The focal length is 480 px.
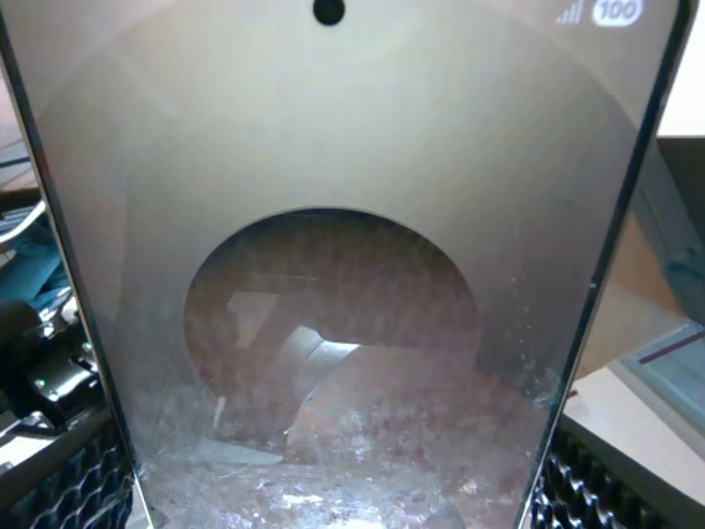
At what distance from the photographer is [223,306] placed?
75 mm

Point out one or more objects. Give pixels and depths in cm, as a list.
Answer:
- phone [332,296]: 7.5 cm

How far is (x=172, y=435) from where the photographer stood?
8.7 cm

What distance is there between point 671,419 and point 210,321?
2672mm

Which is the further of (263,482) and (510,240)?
(263,482)

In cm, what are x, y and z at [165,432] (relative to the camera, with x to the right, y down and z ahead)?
(-3.5, 3.1, 8.7)

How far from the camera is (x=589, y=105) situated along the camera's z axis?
0.062 meters

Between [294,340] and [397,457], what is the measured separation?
3.2cm

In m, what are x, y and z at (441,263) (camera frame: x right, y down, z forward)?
(0.013, 0.000, 0.072)

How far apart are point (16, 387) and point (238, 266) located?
1.439 ft

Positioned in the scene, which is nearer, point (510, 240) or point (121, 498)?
point (510, 240)

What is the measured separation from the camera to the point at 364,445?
0.088 metres

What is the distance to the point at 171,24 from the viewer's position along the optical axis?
5.8cm

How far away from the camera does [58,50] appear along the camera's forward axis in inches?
2.31

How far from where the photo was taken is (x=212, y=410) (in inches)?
3.32

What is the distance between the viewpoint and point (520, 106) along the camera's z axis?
0.062 metres
